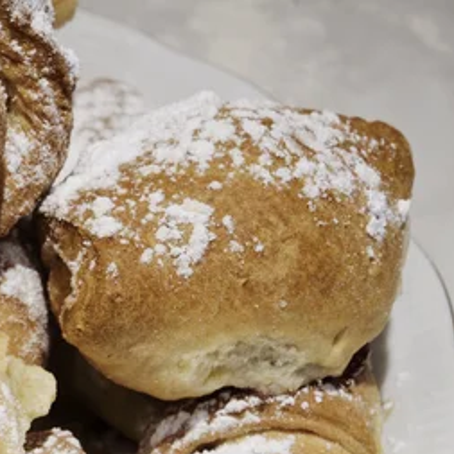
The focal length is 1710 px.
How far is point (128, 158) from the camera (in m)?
0.363
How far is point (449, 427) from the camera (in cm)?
39.0
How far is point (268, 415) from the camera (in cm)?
35.4
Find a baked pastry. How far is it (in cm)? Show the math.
Position in the image: (228, 244)
Edges: (49, 288), (408, 205)
Apparent size = sqrt((408 - 49)^2 + (288 - 205)^2) = 368 px
True size: about 7.5 cm
Depth = focal length * true size / apparent size = 1710 * 7.5 / 368 = 34.9 cm
